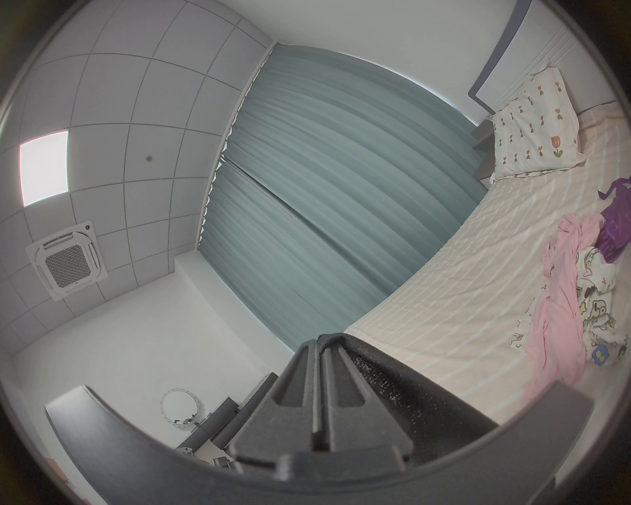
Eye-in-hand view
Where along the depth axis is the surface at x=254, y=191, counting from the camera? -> Somewhere near 184.6 centimeters.
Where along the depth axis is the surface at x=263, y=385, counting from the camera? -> Somewhere near 183.4 centimeters.
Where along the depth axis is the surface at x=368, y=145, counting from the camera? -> Somewhere near 123.4 centimeters.
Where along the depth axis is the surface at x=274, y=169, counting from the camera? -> Somewhere near 165.4 centimeters.
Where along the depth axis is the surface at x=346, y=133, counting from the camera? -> Somewhere near 127.2 centimeters.
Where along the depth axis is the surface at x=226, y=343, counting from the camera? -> Somewhere near 221.1 centimeters.
